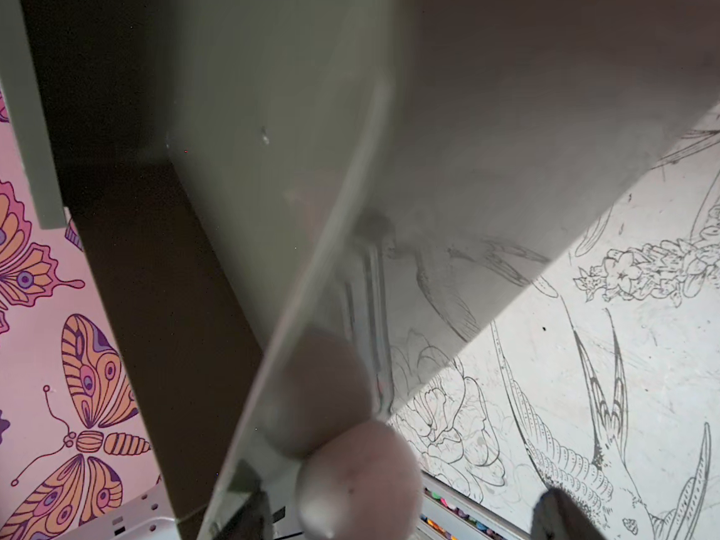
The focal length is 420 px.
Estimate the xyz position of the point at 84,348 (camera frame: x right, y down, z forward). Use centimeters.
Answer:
(-41.0, 11.0, 68.6)

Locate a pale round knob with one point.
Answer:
[353,492]

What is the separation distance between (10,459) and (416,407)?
61.9cm

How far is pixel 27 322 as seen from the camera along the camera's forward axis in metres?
0.65

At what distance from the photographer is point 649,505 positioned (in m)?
0.21

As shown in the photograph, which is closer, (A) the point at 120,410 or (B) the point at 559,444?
(B) the point at 559,444

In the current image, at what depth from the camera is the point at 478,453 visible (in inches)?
12.20

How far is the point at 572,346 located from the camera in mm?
227

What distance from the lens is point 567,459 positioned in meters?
0.24

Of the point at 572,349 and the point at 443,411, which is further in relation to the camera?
the point at 443,411

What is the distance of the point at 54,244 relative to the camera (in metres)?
0.67

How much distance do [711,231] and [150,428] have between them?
0.24 meters

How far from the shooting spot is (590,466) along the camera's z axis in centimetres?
23.2

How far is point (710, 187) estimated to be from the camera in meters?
0.16

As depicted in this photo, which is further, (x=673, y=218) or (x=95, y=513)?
(x=95, y=513)

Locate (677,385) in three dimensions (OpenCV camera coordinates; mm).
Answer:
(151, 51, 185)

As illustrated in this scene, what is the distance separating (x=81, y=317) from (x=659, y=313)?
74.6 cm

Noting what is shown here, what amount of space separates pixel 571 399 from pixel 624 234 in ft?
0.32
